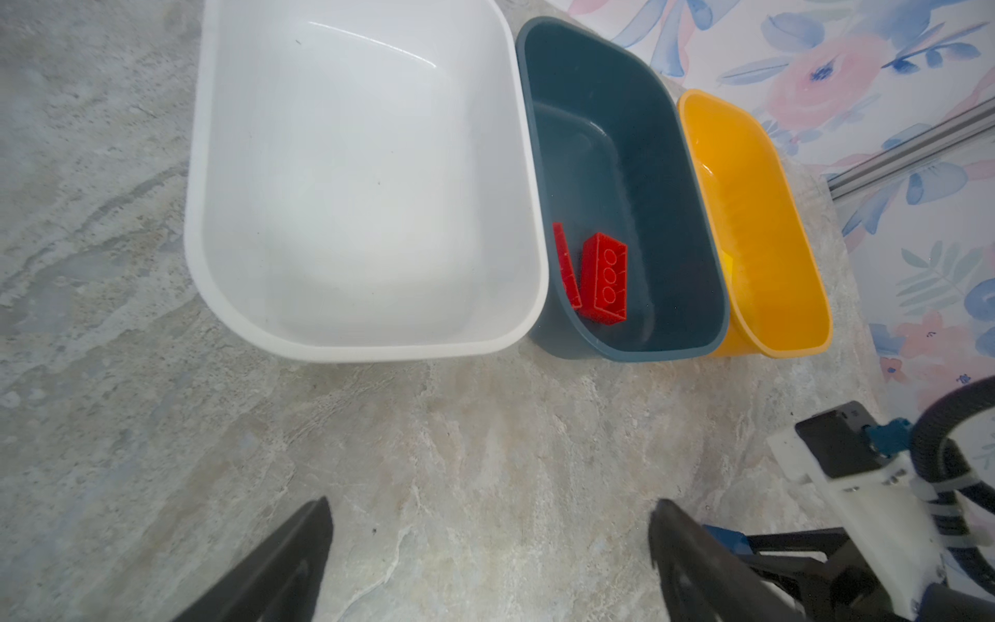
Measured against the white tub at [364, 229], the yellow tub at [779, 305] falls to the right in the image.
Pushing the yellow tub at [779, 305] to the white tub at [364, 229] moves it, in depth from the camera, closer
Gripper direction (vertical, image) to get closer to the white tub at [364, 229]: up.
